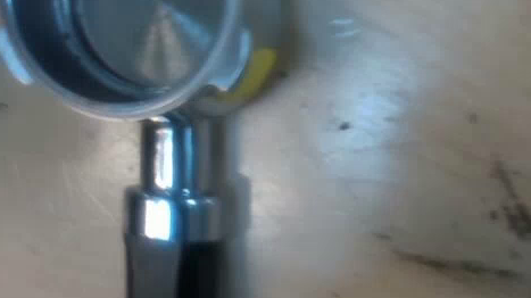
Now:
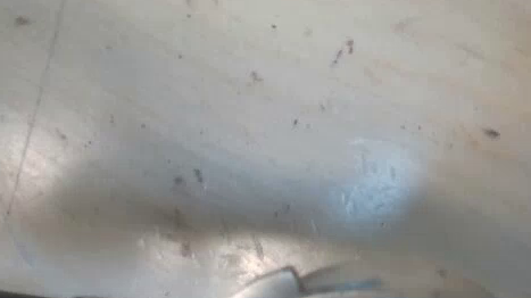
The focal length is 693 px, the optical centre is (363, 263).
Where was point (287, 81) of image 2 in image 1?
out of view
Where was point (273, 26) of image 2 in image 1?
out of view
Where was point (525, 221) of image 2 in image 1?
out of view
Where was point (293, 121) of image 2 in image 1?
out of view
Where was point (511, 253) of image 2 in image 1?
out of view
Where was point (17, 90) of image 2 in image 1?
out of view
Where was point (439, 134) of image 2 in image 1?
out of view
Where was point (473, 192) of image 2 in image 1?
out of view
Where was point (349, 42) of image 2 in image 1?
out of view
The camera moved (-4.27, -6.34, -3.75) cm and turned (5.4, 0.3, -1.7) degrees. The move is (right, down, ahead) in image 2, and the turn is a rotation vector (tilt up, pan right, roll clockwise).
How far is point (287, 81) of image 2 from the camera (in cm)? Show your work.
In image 1: out of view, so can't triangulate
Depth ≈ 22.3 cm
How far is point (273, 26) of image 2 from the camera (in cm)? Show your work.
In image 1: out of view, so can't triangulate
Depth ≈ 22.2 cm
